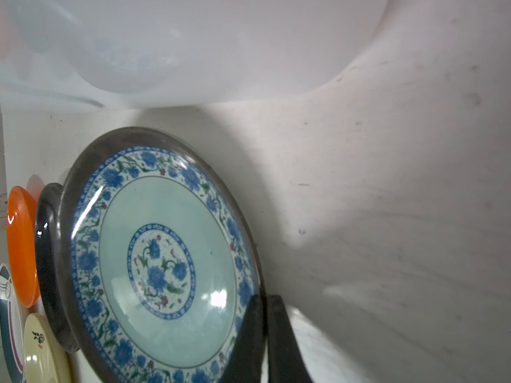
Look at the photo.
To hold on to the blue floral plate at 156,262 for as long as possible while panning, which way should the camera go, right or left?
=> left
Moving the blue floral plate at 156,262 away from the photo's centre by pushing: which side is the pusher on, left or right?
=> right
